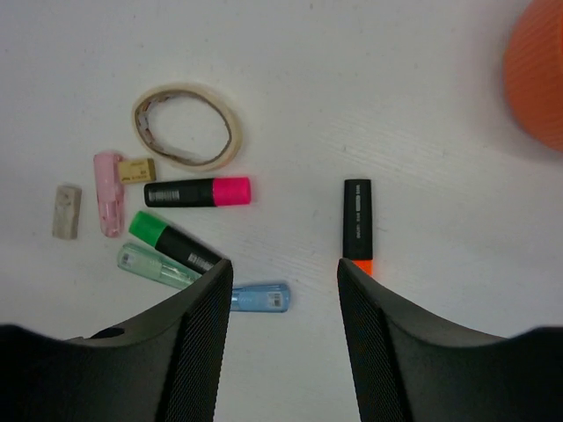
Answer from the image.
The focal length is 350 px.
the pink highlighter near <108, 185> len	8.5 centimetres
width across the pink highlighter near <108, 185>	2.6 centimetres
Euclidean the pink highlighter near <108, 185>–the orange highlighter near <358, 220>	24.4 centimetres
